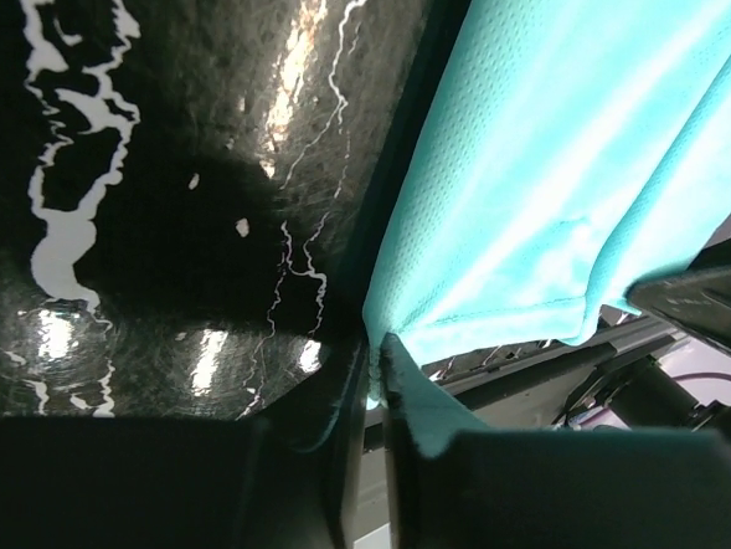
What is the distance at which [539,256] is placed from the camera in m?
0.169

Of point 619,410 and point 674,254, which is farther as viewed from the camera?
point 619,410

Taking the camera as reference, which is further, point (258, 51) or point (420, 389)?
point (420, 389)

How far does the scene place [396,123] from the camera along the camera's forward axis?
0.102 m

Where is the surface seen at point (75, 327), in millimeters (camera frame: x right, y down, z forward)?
(-54, 10, 91)

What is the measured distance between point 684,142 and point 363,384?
0.484 feet

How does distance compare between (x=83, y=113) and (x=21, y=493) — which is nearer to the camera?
(x=21, y=493)

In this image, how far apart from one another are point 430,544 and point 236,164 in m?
0.068

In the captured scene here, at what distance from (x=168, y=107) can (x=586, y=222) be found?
0.486ft

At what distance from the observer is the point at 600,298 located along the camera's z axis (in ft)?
0.690

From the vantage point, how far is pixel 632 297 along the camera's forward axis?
10.04 inches

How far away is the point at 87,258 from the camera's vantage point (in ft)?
0.272

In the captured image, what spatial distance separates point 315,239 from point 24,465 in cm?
8.3

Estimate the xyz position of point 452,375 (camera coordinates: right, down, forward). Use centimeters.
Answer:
(4.3, 5.0, 23.7)

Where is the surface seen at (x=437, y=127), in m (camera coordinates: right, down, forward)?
(0.016, -0.032, 0.104)

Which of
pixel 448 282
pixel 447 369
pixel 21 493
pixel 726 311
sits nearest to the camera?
pixel 21 493

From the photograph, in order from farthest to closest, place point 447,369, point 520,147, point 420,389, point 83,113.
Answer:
point 447,369
point 520,147
point 420,389
point 83,113

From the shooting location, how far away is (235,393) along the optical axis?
13.3 centimetres

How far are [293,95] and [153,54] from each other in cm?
2.4

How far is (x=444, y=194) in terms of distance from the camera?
0.115 meters

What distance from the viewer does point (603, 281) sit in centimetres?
20.5

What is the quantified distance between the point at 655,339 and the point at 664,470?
0.538 metres

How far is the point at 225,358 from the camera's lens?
12.1cm
